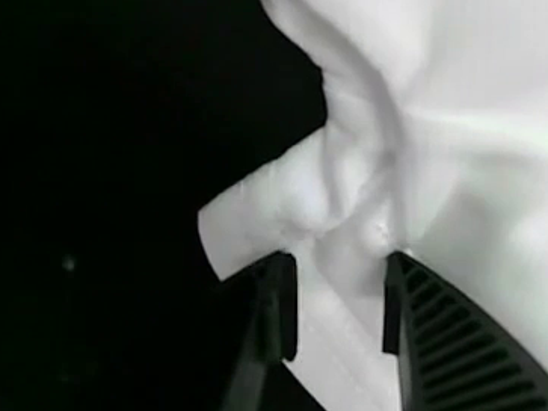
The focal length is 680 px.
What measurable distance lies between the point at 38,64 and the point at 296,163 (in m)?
0.05

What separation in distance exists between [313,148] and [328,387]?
5.9 cm

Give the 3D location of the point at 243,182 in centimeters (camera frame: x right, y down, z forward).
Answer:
(-0.6, -0.4, 13.1)

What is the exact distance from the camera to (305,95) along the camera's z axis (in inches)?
4.81

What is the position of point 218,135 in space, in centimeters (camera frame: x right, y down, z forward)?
(-1.0, -1.3, 12.6)

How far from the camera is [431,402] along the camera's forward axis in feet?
0.30

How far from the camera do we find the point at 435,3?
4.51 inches

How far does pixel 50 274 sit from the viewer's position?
149mm

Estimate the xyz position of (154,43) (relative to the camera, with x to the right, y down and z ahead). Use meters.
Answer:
(-0.020, -0.028, 0.117)

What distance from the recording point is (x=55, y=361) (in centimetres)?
16.6

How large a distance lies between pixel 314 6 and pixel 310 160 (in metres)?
0.03

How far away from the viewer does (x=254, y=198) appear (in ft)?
0.44

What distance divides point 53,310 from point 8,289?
0.034 ft

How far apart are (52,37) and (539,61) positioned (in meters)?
0.08

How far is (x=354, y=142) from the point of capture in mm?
126

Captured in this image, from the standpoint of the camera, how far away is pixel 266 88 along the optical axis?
0.396 ft

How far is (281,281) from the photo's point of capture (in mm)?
123
